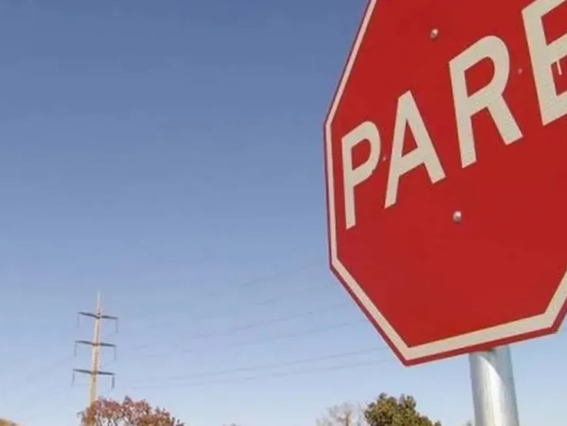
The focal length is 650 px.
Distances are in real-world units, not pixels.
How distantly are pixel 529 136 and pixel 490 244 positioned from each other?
23 cm

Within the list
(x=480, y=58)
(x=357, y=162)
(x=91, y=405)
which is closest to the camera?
(x=480, y=58)

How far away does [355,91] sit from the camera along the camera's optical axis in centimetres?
196

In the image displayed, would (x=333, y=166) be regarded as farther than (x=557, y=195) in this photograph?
Yes

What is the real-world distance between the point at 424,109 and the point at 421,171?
17 centimetres

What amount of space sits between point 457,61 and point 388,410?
4019 cm

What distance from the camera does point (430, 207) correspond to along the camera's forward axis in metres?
1.54

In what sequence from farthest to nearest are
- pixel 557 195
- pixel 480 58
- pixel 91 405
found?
1. pixel 91 405
2. pixel 480 58
3. pixel 557 195

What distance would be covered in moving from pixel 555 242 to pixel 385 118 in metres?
0.69

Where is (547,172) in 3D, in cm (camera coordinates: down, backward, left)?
(-8, -127, -50)

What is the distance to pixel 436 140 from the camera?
5.16 feet

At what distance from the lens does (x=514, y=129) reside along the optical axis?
1.36 metres

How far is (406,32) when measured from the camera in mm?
1783

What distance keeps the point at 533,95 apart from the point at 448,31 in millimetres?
376

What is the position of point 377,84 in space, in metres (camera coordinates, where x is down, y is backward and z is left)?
(-0.36, -1.86, -0.27)

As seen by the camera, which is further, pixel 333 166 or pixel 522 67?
pixel 333 166

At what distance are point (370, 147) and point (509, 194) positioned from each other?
0.56 meters

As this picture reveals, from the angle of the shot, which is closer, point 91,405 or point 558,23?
point 558,23

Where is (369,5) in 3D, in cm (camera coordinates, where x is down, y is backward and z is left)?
(-62, -197, -26)

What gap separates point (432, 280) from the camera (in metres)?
1.48

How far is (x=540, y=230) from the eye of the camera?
1.25m

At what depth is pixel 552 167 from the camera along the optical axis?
1260mm

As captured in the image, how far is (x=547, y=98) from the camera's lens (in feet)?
4.27
